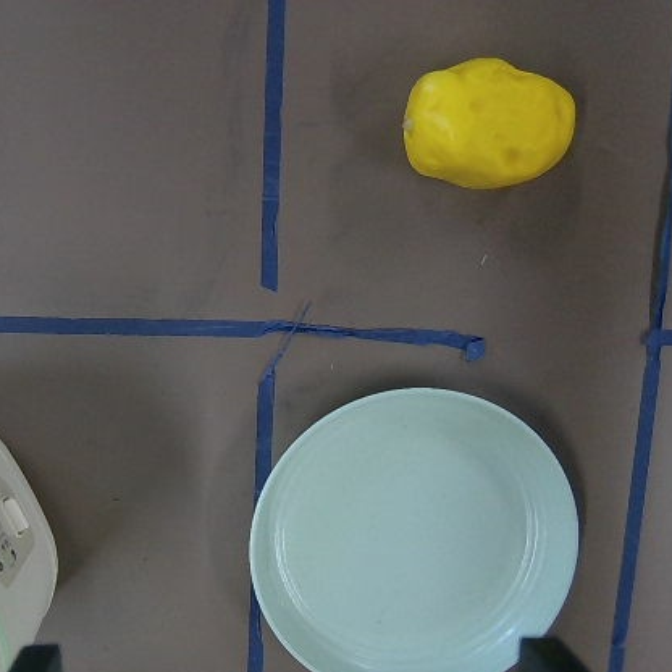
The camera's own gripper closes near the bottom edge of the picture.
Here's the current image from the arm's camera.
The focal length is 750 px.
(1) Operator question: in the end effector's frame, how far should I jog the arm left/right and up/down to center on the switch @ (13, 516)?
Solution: 126 millimetres left; 31 millimetres down.
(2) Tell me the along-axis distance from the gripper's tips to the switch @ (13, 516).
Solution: Approx. 229 millimetres.
